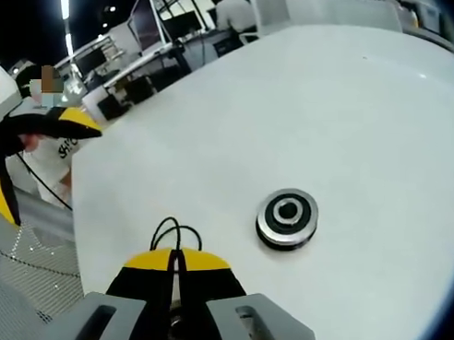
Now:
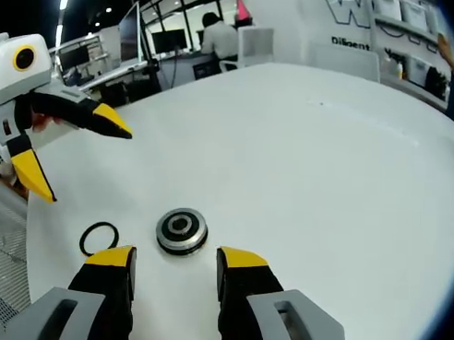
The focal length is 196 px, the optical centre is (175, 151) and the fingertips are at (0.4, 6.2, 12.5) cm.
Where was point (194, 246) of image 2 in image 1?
[304, 239]
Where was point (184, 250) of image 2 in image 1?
[292, 244]
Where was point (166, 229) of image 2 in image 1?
[271, 218]
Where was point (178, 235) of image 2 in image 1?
[286, 225]
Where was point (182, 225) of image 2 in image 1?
[290, 212]
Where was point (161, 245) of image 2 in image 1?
[263, 238]
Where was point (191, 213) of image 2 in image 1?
[299, 195]
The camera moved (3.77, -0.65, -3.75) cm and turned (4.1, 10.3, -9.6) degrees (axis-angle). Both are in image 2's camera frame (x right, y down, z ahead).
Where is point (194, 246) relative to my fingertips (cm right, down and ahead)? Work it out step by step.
Match in image 1: (304, 239)
Lens distortion: too large to triangulate
Depth ≈ 13.8 cm
Right of the camera ≈ 1.4 cm
Down from the camera ≈ 7.3 cm
From the fingertips = (right, down, depth) - fingertips = (1.4, 7.3, 13.8) - (0.4, 6.2, 12.5) = (1.0, 1.1, 1.3) cm
Between the fingers? maybe
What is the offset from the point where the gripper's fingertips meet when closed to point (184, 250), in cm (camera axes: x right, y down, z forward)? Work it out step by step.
Match in image 1: (292, 244)
Lens distortion: too large to triangulate
Depth ≈ 13.8 cm
Right of the camera ≈ 0.6 cm
Down from the camera ≈ 7.6 cm
From the fingertips = (right, down, depth) - fingertips = (0.6, 7.6, 13.8) - (0.4, 6.2, 12.5) = (0.2, 1.4, 1.3) cm
Between the fingers? maybe
